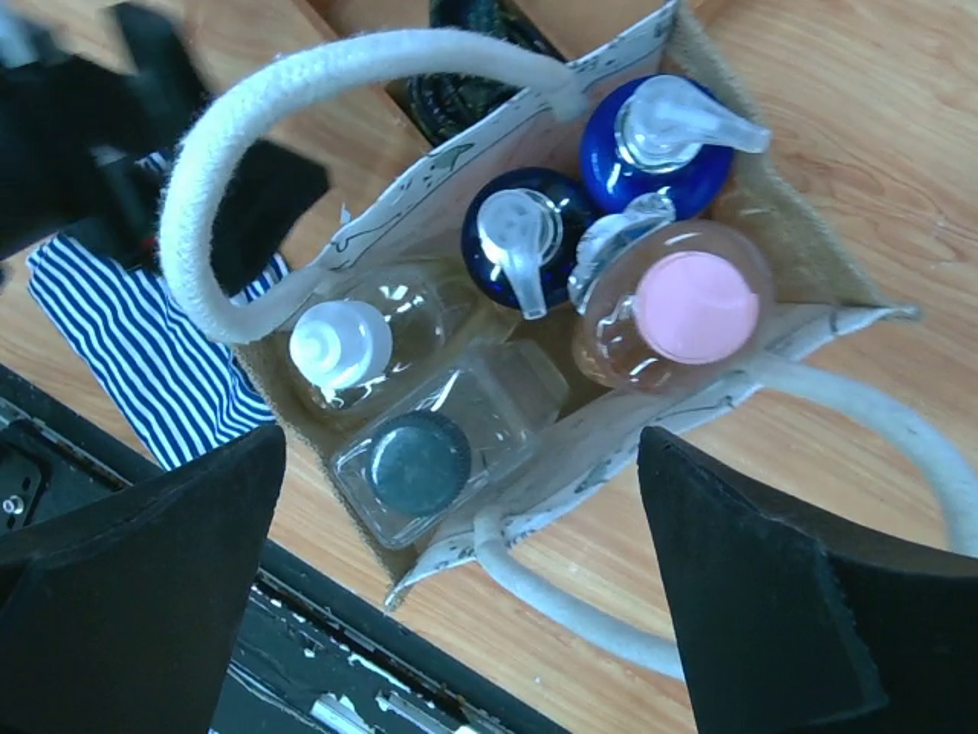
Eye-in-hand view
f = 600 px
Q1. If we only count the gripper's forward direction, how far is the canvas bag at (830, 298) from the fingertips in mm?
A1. 78mm

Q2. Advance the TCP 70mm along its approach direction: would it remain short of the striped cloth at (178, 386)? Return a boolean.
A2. True

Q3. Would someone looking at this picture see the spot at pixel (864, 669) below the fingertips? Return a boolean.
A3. True

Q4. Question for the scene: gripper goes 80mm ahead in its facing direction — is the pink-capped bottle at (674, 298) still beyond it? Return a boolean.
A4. False

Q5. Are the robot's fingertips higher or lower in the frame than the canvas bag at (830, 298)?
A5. Lower

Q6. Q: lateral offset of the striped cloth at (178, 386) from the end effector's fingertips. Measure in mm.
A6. 207mm left

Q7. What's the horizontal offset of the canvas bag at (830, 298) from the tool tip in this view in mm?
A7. 134mm right

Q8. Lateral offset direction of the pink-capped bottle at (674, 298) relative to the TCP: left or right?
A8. Right

